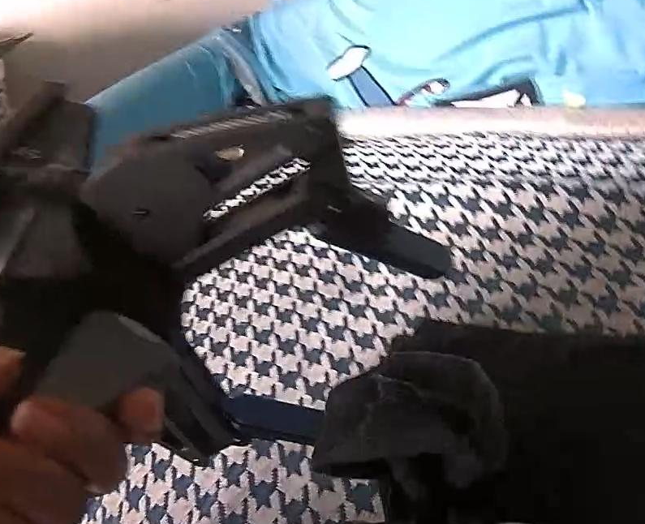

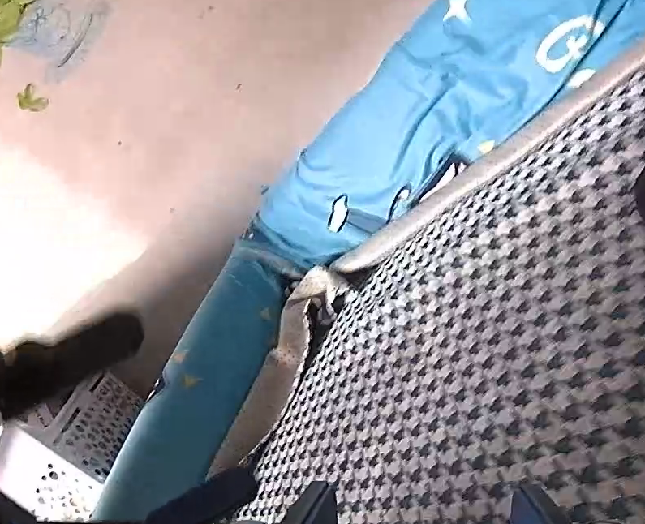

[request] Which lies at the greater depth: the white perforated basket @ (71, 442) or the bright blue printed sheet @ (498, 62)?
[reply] the white perforated basket
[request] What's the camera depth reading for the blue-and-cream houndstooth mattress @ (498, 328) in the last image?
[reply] about 0.461 m
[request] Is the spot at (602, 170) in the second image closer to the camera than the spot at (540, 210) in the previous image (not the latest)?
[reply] no
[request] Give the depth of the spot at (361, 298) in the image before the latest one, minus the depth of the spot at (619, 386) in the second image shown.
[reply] 0.092 m
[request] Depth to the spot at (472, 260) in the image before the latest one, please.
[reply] about 0.375 m
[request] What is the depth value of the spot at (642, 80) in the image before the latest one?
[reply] about 0.431 m
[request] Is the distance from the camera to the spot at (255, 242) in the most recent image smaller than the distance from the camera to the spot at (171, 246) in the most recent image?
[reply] yes
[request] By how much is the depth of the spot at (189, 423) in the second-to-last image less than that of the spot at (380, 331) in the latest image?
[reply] 0.430 m
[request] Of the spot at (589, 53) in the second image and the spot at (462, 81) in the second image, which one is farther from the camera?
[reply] the spot at (462, 81) in the second image
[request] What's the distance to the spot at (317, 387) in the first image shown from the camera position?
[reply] about 0.332 m
